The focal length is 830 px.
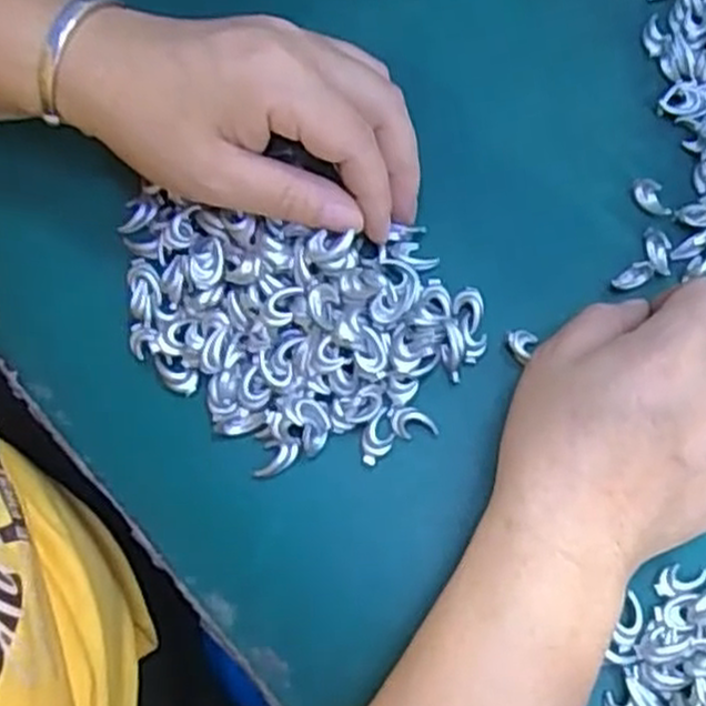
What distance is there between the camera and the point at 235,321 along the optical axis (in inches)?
13.21

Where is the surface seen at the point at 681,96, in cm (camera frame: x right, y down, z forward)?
(14.5, -11.4, 34.9)

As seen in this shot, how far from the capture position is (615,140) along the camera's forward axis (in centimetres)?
35.3

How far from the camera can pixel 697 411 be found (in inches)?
10.46

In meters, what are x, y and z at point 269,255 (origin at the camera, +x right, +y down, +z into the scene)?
(-0.031, -0.038, 0.332)

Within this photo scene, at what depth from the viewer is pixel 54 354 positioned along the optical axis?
347 mm

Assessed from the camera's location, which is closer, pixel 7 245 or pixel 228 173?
pixel 228 173

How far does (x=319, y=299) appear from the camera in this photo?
322mm

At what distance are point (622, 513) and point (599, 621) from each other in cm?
3.5

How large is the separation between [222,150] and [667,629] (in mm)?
236

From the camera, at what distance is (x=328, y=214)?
0.32 m

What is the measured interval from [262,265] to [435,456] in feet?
0.33

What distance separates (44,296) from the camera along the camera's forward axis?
0.35 meters

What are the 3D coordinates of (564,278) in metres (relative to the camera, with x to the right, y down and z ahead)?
(0.089, -0.031, 0.340)

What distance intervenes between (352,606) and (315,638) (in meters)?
0.02

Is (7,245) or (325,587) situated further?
(7,245)

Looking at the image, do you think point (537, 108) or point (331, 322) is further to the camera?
point (537, 108)

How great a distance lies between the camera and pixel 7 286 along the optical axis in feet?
1.17

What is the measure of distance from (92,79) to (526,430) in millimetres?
191

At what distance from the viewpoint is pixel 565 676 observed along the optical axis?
25.4 centimetres

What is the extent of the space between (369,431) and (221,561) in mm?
72
